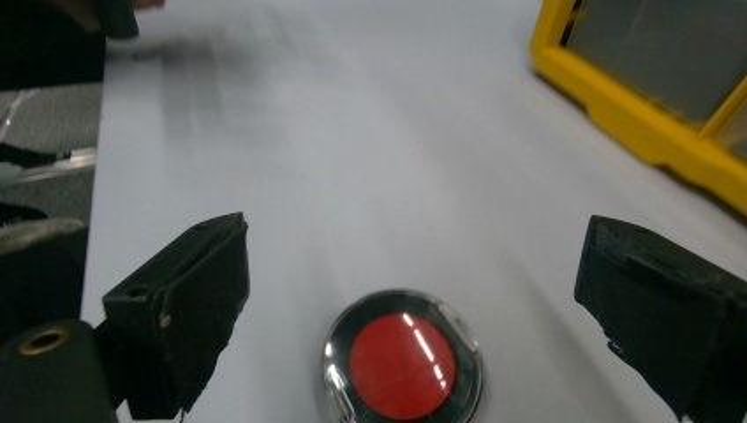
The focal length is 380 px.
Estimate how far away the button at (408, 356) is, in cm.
14.9
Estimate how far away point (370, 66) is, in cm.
31.1
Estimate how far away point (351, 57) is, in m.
0.319
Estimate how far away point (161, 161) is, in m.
0.231
